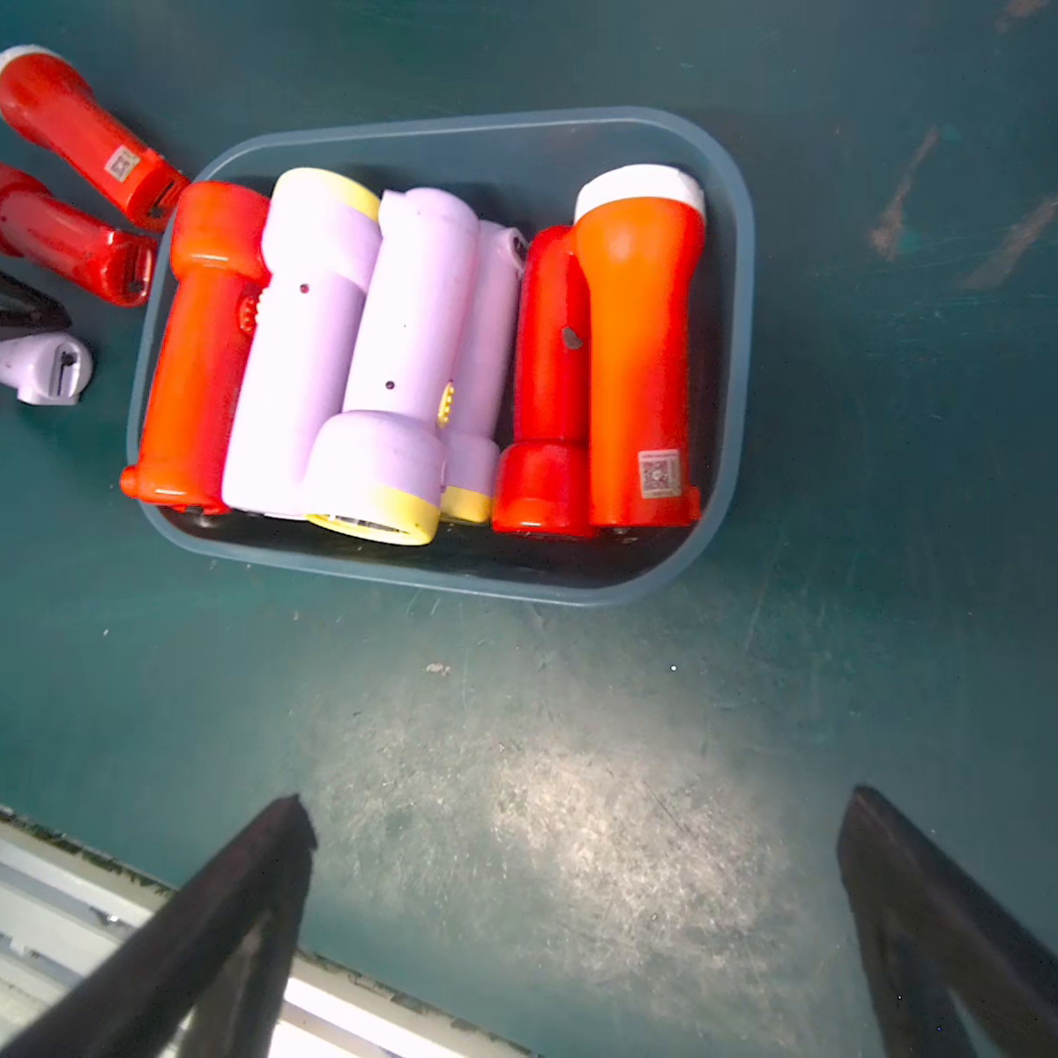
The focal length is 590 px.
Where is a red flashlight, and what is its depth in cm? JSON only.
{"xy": [1, 204], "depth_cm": 32.2}
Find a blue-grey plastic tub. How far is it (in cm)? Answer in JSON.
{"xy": [517, 163], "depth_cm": 23.3}
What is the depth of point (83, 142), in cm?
31.6
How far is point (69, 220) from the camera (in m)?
0.315
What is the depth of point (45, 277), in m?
0.359
